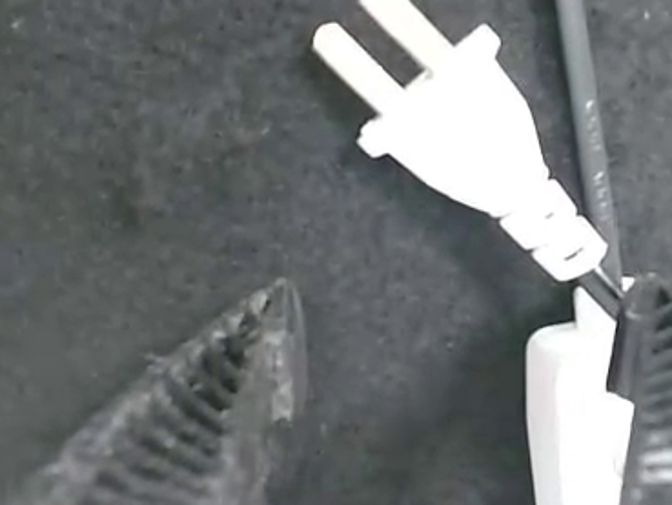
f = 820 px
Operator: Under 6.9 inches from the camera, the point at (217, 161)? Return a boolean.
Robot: true
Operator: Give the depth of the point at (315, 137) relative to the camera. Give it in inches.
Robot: 5.1 inches
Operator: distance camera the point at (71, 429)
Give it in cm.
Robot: 13.6 centimetres
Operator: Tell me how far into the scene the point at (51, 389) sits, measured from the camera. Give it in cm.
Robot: 13.3 centimetres
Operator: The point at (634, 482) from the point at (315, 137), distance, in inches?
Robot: 2.7 inches
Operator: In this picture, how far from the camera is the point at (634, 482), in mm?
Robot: 89 millimetres
